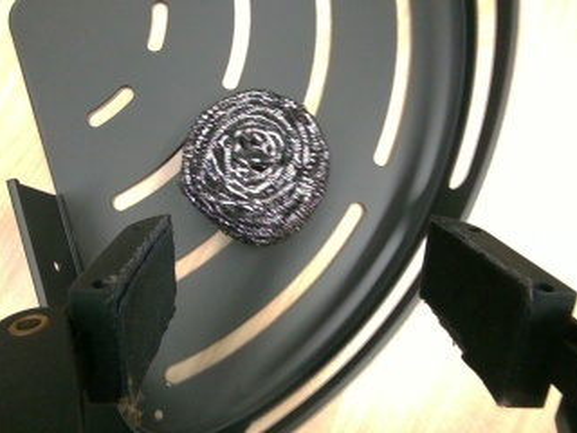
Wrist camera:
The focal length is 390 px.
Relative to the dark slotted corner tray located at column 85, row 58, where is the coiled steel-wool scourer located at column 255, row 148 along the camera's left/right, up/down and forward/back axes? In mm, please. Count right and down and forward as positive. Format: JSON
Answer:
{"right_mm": 82, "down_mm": 51, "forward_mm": -43}
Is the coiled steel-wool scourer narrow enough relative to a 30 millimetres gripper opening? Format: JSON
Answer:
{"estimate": false}
